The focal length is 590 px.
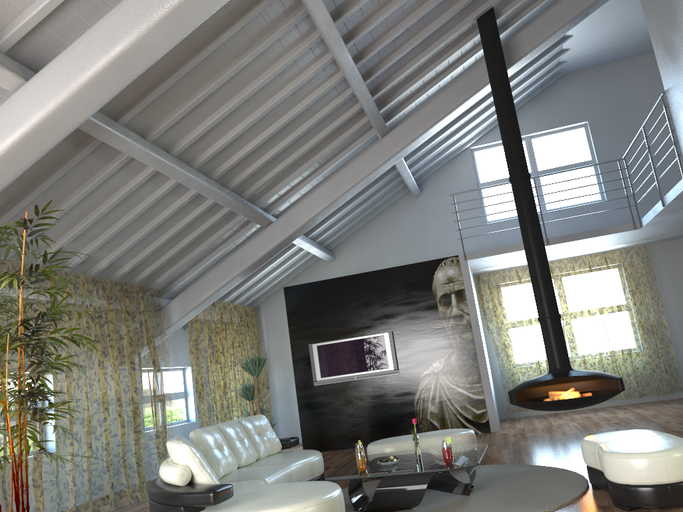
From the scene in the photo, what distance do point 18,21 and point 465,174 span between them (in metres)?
8.23

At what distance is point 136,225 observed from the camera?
6687 millimetres

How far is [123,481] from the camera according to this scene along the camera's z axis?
10201mm

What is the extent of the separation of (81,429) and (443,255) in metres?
6.84

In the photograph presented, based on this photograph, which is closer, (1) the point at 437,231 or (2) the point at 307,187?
(2) the point at 307,187

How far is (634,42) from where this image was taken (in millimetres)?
9822

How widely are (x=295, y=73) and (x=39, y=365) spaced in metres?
3.65

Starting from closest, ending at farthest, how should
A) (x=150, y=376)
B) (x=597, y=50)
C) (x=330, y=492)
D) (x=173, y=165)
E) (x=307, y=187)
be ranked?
(x=330, y=492)
(x=173, y=165)
(x=307, y=187)
(x=597, y=50)
(x=150, y=376)

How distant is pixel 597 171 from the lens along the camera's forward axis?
1031cm

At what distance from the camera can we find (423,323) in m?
8.90

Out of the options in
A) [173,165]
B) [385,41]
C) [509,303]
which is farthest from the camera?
[509,303]

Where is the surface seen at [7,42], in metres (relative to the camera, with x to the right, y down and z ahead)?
(-2.17, -1.39, 3.84)

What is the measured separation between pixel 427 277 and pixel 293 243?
240 centimetres

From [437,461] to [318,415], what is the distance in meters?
4.69

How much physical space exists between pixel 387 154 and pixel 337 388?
3.67 metres

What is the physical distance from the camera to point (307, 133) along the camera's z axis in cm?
718

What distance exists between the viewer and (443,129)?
31.5 ft

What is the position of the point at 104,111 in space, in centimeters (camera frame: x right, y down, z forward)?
(-198, -121, 493)

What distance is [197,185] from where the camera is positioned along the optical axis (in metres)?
6.20

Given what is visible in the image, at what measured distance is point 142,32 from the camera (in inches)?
147

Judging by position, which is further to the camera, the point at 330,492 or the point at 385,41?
the point at 385,41

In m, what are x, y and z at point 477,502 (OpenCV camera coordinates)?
(1.00, 1.81, 4.35)

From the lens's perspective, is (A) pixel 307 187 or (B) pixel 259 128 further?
(A) pixel 307 187
